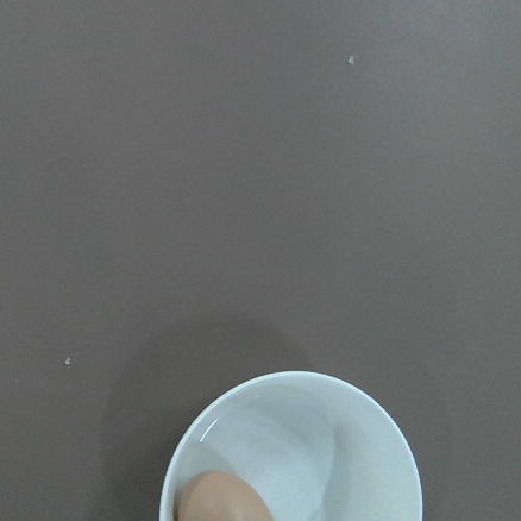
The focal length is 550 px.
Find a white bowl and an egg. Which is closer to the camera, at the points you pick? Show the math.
White bowl: at (322, 454), depth: about 29.2 cm
Egg: at (214, 496), depth: about 25.7 cm
Compare the depths: 25.7 < 29.2
Answer: egg
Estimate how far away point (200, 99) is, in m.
0.312
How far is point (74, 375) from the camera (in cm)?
27.9
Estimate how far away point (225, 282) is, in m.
0.300
